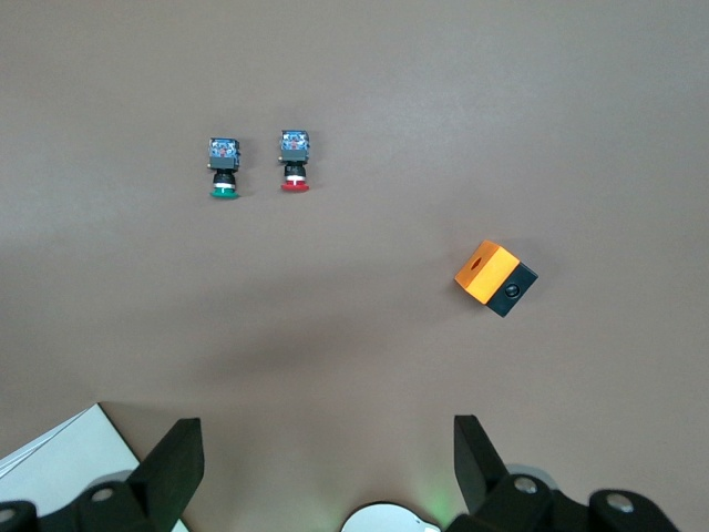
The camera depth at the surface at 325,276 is 0.629 m.
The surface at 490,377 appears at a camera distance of 0.655 m.
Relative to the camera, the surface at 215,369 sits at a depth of 0.660 m.
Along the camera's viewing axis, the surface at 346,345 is 0.649 m out.
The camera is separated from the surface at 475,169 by 0.596 m.
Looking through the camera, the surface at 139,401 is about 0.672 m away.
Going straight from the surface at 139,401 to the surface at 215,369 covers 0.138 m.
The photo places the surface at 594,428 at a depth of 0.668 m.
